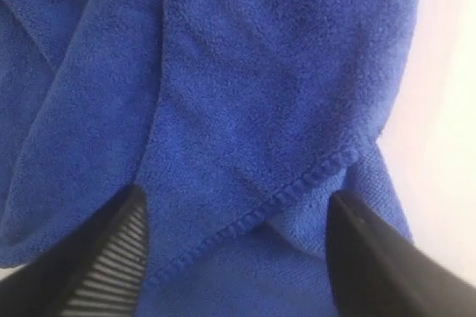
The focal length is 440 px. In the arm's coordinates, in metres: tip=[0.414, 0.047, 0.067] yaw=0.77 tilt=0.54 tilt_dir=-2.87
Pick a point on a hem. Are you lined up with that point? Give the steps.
Hem: pixel (309, 182)
Going straight down, the gripper lands at: (288, 185)
Error right in the picture ≈ 0.008 m
Error up in the picture ≈ 0.002 m
Picture right, in the arm's axes = (cos(yaw), sin(yaw)) = (cos(0.77), sin(0.77)) = (0.718, 0.696)
Picture up, in the arm's axes = (-sin(yaw), cos(yaw)) = (-0.696, 0.718)
Move = error right × picture right + error up × picture up = 0.008 × (0.718, 0.696) + 0.002 × (-0.696, 0.718) = (0.004, 0.007) m
New position = tip + move = (0.414, 0.047) + (0.004, 0.007) = (0.418, 0.054) m
Distance to move = √(0.004² + 0.007²) = 0.008 m
Lined up (within 0.02 m)? 0.008 < 0.02, so yes
